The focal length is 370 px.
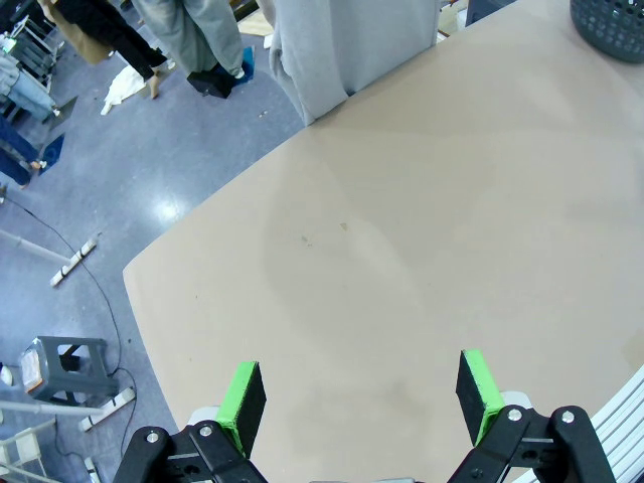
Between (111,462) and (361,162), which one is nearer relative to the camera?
(361,162)

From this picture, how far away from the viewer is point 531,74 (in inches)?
18.85

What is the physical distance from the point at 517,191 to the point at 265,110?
1597mm

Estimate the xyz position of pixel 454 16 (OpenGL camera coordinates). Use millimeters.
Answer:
(648, 1114, -1439)

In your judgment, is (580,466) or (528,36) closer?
(580,466)

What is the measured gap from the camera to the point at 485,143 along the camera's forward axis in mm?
470

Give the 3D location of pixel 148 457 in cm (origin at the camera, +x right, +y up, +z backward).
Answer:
(-4.5, -5.6, -7.7)

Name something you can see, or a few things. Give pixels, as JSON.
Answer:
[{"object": "stool", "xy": [65, 368]}]

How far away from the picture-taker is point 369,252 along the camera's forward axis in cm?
47.5

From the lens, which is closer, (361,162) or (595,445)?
(595,445)

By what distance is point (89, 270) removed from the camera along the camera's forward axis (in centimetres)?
185.2

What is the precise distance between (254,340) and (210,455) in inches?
16.34

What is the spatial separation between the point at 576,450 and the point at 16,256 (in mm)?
3351

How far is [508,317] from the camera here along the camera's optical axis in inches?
15.52

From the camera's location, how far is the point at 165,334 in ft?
1.74

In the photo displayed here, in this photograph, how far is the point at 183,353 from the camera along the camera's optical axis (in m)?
0.51

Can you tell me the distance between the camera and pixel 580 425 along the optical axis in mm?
73

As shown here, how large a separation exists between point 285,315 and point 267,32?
2181mm
